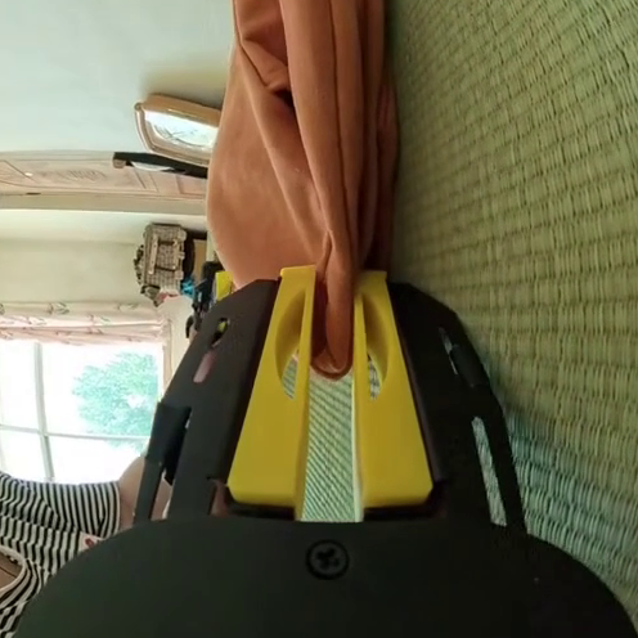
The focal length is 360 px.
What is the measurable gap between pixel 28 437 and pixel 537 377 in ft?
14.635

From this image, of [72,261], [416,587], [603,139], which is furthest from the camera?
[72,261]

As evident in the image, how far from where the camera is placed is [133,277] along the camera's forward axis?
9.939ft

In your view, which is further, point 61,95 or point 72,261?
point 72,261

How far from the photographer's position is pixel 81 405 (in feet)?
10.335

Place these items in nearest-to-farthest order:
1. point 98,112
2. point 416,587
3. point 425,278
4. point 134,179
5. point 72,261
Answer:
point 416,587
point 425,278
point 98,112
point 134,179
point 72,261

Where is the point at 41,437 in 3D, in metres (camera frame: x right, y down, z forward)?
(-2.858, 1.305, 3.027)

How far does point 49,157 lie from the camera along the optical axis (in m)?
1.376

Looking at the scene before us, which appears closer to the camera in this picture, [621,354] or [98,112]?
[621,354]

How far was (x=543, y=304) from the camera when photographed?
0.092 metres

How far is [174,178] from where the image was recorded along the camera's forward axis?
6.050 ft

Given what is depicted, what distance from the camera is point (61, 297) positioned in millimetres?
2867

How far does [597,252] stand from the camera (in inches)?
2.89

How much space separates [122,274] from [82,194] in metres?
1.082

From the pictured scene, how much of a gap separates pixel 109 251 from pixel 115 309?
0.528 m

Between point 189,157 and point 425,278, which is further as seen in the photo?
point 189,157

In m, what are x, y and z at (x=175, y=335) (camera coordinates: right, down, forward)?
(-1.308, 0.164, 3.156)

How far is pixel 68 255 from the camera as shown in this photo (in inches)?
111.71

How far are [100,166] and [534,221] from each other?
6.802ft

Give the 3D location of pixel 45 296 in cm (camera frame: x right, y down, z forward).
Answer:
(-255.7, -14.2, 282.0)

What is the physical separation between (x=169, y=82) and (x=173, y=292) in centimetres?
196.2

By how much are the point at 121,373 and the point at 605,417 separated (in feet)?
12.308

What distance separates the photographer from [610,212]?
0.069 metres
